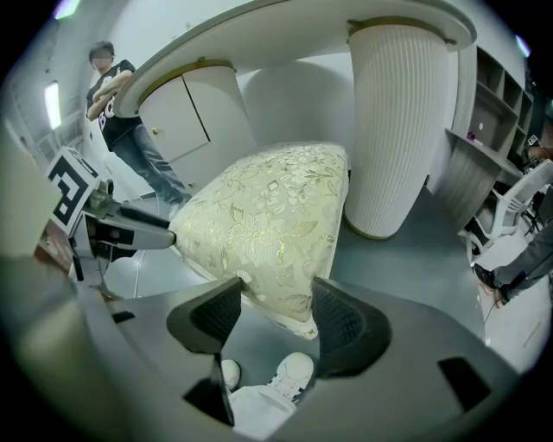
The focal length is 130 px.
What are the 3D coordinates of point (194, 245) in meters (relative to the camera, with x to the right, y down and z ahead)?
(-0.088, 0.029, 0.124)

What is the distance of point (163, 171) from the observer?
74.7 centimetres

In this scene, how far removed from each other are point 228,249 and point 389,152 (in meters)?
0.439

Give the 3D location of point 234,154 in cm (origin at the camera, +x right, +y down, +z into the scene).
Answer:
(-16.0, -23.9, 44.2)

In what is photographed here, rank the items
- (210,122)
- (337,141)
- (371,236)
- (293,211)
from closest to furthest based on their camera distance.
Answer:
1. (293,211)
2. (210,122)
3. (371,236)
4. (337,141)

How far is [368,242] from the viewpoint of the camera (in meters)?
0.503

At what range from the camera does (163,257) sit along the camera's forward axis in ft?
2.401

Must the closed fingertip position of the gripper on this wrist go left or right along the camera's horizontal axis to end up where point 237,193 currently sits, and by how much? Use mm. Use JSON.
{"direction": "left", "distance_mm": 40}

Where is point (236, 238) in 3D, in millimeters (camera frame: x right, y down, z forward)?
(-37, 18, 113)

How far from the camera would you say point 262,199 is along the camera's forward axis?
5.15 inches

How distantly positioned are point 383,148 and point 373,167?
6.7 centimetres

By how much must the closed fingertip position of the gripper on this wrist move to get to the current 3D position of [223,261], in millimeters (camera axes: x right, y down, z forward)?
(-42, -15, 2)

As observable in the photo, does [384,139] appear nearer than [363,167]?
Yes

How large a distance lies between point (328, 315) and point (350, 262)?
500 millimetres

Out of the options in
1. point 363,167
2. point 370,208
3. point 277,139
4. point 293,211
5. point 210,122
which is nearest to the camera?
point 293,211

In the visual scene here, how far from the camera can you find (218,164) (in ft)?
1.379

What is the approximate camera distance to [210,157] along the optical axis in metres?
0.394

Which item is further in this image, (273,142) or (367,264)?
(273,142)

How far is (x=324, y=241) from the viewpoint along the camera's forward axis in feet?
0.332

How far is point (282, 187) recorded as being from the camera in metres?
0.133

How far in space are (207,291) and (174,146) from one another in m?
0.482

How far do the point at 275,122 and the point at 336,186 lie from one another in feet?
2.536

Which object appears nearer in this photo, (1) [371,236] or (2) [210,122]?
(2) [210,122]

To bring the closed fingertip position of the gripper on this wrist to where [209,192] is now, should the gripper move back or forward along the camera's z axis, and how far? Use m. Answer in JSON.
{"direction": "forward", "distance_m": 0.053}

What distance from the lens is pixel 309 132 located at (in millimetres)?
670

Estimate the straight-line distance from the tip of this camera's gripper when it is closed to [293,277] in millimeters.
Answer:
27

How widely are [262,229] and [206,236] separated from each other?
58 mm
